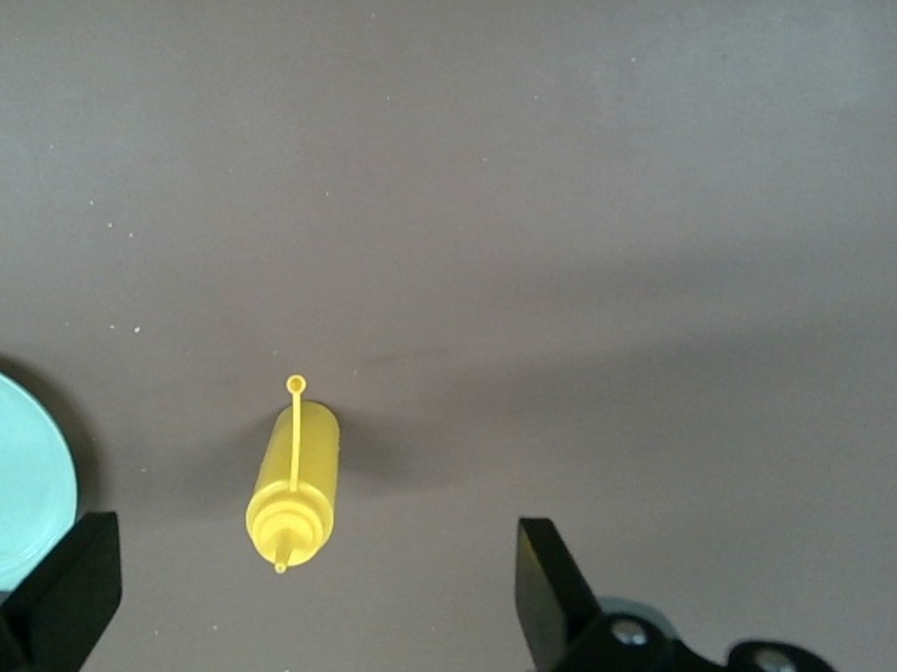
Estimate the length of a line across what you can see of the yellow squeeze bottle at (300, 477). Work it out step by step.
Actual size: about 4.4 cm
Edge pixels: (262, 466), (335, 488)
Apparent size = sqrt((335 - 262)^2 + (488 - 466)^2) = 76 px
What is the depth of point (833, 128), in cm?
47.8
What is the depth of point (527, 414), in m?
0.502
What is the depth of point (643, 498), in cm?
51.4
